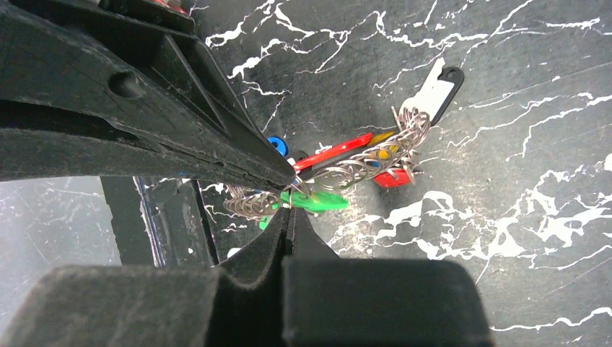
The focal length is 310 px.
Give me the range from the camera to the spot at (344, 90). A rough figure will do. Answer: 10 in
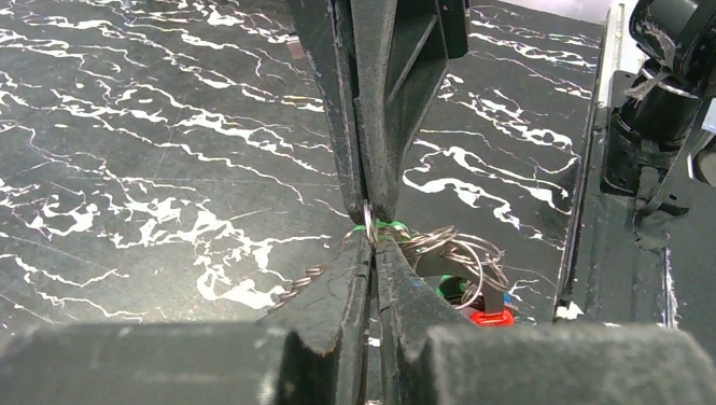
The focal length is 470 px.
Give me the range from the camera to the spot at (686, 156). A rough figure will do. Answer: 15 in
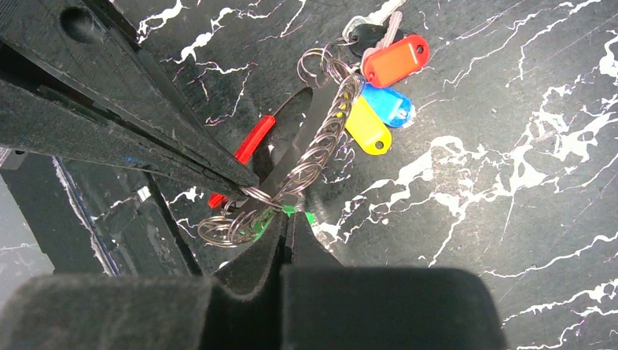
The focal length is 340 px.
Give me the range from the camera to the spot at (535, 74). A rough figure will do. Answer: 9 in
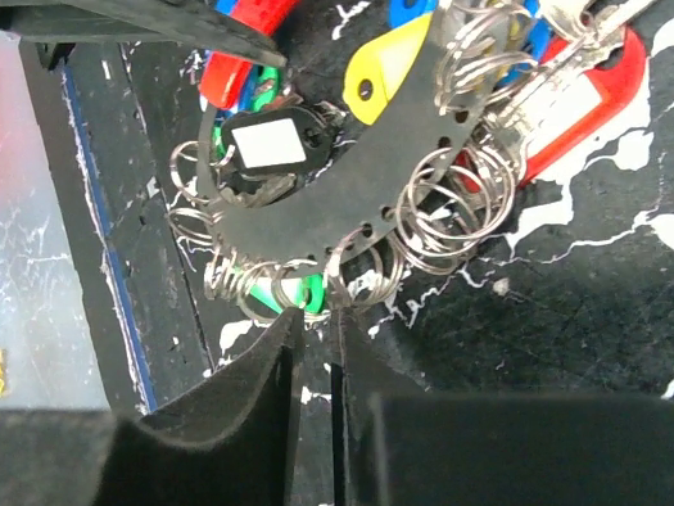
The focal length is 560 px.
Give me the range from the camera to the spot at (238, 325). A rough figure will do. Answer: 9 in
